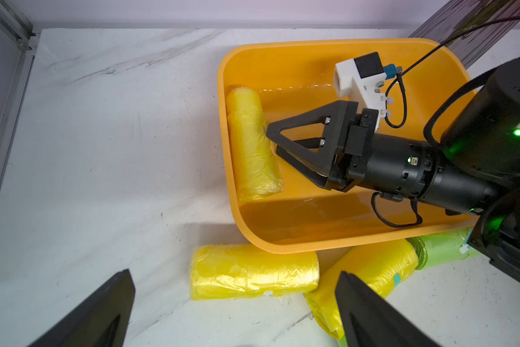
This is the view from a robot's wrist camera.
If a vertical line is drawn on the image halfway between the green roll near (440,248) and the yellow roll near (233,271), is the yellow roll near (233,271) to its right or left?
left
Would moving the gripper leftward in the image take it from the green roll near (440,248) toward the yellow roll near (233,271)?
yes
